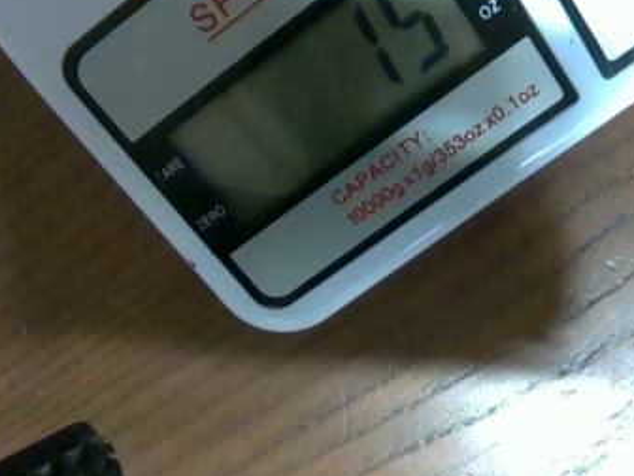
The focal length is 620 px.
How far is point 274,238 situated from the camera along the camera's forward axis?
111mm

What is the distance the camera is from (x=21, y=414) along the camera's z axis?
5.69 inches

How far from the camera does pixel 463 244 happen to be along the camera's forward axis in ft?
0.41

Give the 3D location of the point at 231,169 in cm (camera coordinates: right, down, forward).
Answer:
(-1.4, -1.2, 10.8)

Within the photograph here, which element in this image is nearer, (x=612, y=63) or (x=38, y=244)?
(x=612, y=63)

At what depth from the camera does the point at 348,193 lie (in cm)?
10.8

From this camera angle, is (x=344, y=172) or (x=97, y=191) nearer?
(x=344, y=172)

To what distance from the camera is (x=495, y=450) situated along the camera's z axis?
130mm

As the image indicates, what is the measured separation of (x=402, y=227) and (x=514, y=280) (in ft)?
0.10

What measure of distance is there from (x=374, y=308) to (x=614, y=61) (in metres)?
0.07

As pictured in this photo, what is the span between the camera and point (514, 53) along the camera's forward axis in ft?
0.33

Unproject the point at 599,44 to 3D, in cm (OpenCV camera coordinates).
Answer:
(4.8, -3.3, 9.8)

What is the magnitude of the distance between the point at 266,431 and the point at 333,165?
0.06 m

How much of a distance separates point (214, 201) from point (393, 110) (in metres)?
0.04

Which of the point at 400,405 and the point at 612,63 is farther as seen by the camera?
the point at 400,405

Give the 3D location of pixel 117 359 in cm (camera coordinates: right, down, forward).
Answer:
(-4.2, 2.6, 13.9)

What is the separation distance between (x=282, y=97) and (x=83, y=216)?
0.05m

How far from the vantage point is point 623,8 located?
97 mm

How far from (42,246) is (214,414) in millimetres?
50

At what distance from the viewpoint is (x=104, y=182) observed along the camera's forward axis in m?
0.13

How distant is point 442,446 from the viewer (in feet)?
0.43
